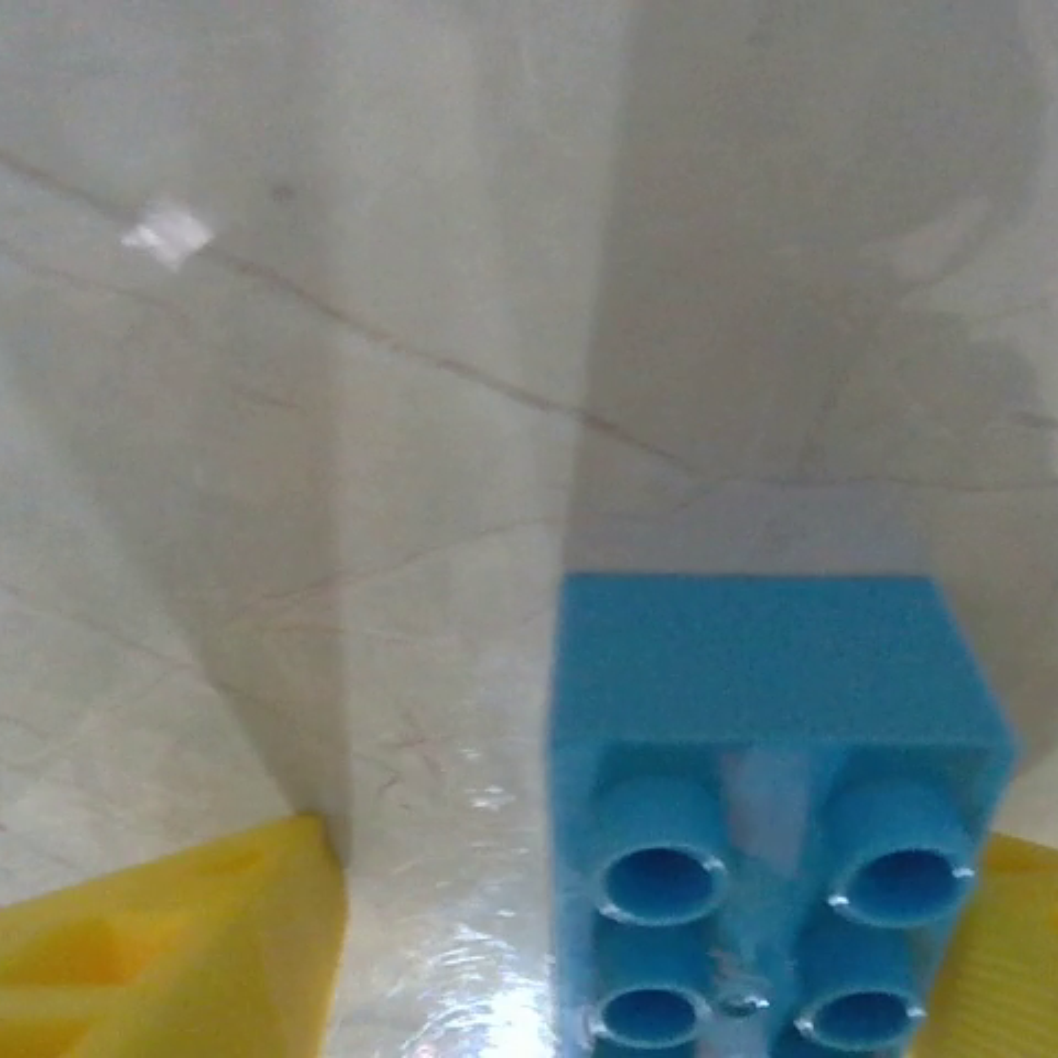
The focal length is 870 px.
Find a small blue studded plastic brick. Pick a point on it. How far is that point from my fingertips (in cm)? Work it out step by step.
Where the fingertips would meet: pixel (611, 859), depth ≈ 9.3 cm
Small blue studded plastic brick: pixel (781, 750), depth ≈ 5.5 cm
Forward = object depth - fingertip depth = 5.5 - 9.3 = -3.8 cm
Right of the fingertips ≈ 1.1 cm
Down from the fingertips ≈ -2.1 cm
Total distance = sqrt(forward^2 + right^2 + down^2) = sqrt((-3.8)^2 + 1.1^2 + (-2.1)^2) = 4.5 cm
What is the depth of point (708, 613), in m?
0.067
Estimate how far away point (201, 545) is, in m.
0.070
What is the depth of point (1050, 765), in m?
0.082
